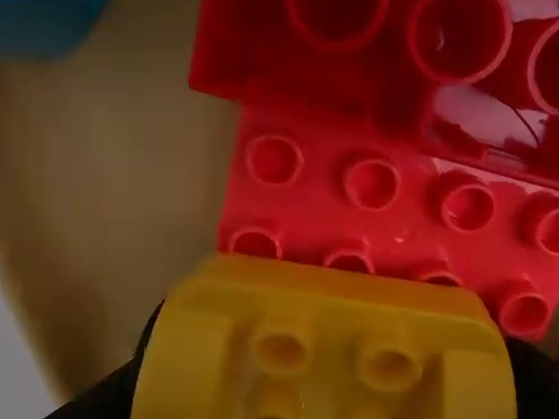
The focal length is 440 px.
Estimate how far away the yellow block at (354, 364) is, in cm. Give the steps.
True span ≈ 5.2 cm
Edge pixels: (142, 364), (509, 364)
Span in the image = 509 - 142 = 367 px
Distance = focal length * true span / span in the image = 440 * 5.2 / 367 = 6.2 cm
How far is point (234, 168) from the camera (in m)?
0.074
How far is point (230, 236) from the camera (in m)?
0.078
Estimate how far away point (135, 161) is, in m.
0.091
